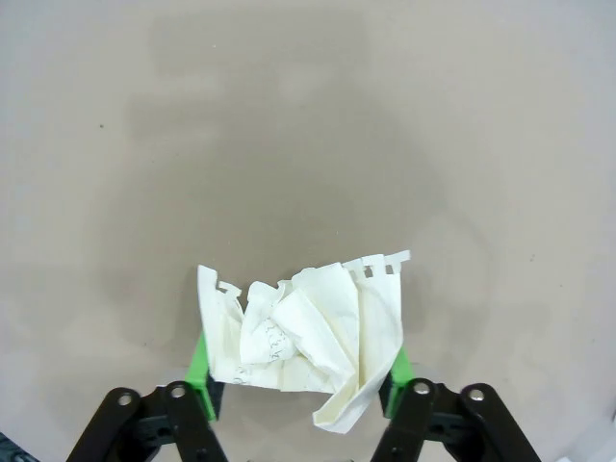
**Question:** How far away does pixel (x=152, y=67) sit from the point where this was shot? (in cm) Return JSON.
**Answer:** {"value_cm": 10.8}

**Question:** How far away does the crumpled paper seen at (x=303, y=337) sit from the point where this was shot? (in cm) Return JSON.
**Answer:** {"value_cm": 11.5}

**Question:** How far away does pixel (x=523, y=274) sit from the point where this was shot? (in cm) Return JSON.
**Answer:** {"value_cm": 15.8}

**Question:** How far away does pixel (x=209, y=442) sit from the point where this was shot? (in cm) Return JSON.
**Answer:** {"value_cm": 7.4}

